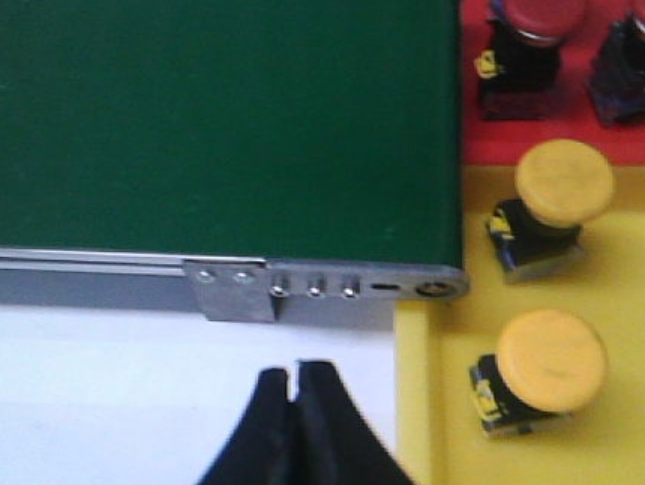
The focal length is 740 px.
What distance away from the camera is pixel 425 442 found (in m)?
0.301

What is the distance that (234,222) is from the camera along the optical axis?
0.299 m

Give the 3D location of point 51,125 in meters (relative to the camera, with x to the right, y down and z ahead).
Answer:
(-0.118, -0.051, 0.318)

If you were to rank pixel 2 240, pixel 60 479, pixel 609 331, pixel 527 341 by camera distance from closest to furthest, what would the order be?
pixel 527 341
pixel 2 240
pixel 60 479
pixel 609 331

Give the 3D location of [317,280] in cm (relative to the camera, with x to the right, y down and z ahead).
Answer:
(-0.2, 1.5, 29.6)

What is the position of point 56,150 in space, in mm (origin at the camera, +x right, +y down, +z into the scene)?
(-115, -39, 313)

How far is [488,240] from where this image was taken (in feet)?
1.208

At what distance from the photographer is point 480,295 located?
35.8cm

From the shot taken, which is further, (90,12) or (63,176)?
(90,12)

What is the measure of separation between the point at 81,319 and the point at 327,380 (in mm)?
279

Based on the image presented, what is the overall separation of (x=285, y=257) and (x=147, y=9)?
0.472 ft

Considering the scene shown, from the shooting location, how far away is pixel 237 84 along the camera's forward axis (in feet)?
1.071

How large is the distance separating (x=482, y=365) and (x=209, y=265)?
0.119m

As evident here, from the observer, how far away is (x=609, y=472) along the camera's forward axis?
1.065 feet

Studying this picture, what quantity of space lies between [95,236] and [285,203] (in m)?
0.079

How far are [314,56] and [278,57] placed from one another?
1.6 centimetres

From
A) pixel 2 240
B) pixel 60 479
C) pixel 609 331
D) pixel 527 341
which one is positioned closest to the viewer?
pixel 527 341

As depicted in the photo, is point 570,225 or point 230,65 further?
point 230,65

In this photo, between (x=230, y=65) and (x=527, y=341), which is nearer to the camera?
(x=527, y=341)

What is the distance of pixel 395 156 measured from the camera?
0.310 meters

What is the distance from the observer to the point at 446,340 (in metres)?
0.350

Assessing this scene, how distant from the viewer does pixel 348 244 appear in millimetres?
294

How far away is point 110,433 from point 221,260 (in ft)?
0.347
